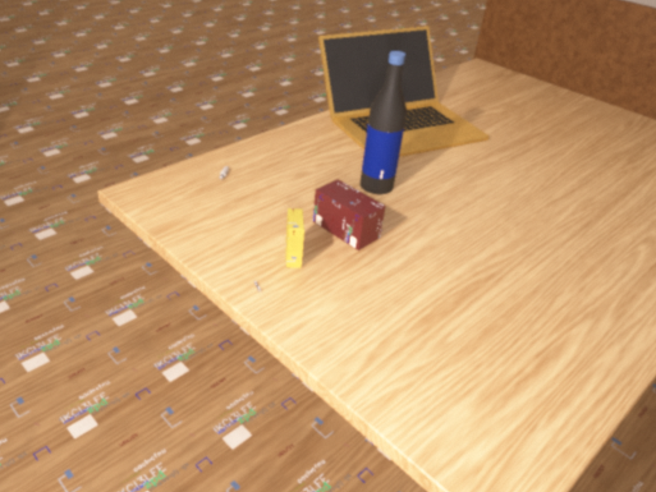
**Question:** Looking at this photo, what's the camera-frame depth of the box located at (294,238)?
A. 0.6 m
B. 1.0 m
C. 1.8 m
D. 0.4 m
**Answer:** B

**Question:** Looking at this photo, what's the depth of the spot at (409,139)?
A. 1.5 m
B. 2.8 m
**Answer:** A

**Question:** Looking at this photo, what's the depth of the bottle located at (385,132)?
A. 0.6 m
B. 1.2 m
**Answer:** B

